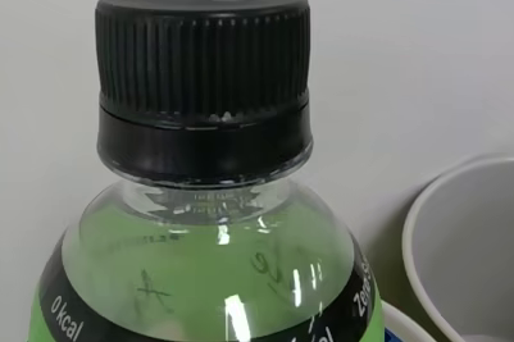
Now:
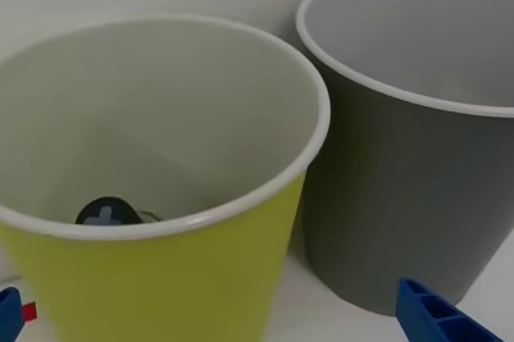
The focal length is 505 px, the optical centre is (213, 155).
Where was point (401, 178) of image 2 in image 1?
out of view
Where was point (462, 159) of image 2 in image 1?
out of view
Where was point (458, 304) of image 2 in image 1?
out of view
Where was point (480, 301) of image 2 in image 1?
out of view
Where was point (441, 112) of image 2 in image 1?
out of view
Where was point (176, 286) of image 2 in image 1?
out of view
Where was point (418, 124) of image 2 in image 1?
out of view
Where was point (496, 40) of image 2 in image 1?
out of view
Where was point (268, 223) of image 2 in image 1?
out of view
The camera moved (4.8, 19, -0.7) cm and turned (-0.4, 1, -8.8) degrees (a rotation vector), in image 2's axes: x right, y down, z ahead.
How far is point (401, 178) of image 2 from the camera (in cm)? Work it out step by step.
Same point in image 1: out of view, so can't triangulate
Depth by eye: about 32.3 cm
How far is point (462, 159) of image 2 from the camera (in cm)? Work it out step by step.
Same point in image 1: out of view, so can't triangulate
Depth by eye: about 29.4 cm
